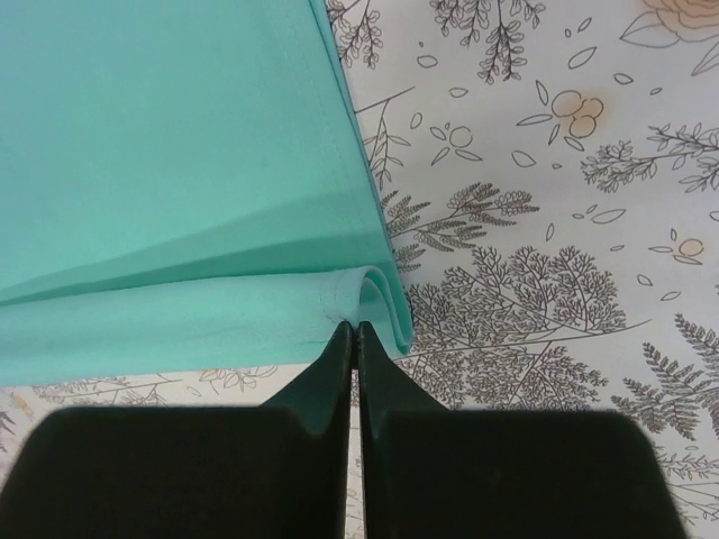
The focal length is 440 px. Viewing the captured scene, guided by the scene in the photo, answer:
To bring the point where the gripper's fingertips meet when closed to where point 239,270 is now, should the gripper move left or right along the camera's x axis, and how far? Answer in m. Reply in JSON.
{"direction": "left", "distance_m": 0.058}

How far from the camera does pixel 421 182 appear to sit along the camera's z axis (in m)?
0.176

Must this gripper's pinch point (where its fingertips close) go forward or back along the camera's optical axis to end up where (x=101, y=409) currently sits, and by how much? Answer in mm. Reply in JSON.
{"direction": "back", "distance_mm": 115}

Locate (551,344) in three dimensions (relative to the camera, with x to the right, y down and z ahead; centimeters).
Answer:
(8.6, 3.1, 19.8)

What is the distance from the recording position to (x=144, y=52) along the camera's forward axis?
0.177 meters

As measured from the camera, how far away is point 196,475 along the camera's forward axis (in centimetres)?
3.1

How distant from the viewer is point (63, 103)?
0.197 meters

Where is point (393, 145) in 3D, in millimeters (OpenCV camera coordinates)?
(13, -50, 171)

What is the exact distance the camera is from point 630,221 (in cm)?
16.2

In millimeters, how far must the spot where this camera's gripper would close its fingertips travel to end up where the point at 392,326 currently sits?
57

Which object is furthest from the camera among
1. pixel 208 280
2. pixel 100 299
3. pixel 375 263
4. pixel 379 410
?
pixel 100 299

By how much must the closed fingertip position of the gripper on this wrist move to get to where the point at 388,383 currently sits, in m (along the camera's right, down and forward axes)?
(0.007, 0.003, -0.058)

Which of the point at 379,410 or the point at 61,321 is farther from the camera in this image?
the point at 61,321

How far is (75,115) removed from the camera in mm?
198

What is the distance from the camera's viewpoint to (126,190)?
0.693 ft

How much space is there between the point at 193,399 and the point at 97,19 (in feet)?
0.716

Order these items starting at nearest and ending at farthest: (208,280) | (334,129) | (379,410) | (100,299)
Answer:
(379,410)
(334,129)
(208,280)
(100,299)

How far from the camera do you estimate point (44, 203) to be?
0.751ft

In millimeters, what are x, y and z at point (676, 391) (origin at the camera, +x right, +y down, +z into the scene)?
(140, 52, 193)

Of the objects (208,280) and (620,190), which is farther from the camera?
(208,280)

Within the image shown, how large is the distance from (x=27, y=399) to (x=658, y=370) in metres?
0.436

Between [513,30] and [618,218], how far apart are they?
0.077m

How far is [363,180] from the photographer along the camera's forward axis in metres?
0.180

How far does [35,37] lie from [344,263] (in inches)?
6.44

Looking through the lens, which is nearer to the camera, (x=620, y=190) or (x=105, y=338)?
(x=620, y=190)

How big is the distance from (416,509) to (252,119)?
0.175 m

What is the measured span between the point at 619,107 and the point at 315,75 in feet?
0.350
